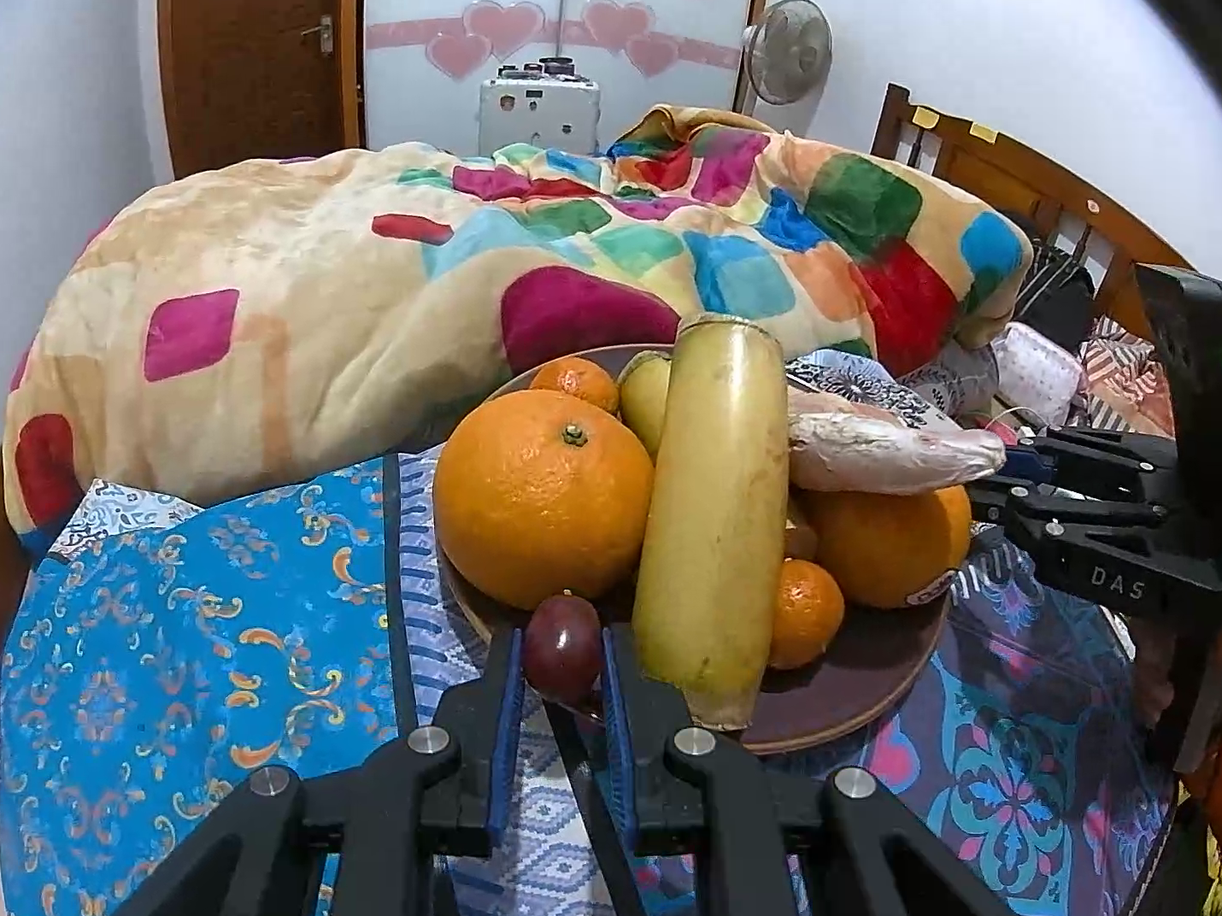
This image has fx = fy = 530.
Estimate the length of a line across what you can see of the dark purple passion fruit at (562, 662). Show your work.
True size: about 2.6 cm
Opposite edges: (558, 704), (569, 595)
Size in pixels = sqrt((569 - 558)^2 + (704 - 595)^2) = 110 px
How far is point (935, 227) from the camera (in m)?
0.434
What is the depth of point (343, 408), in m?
0.333
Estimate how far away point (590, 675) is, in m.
0.115
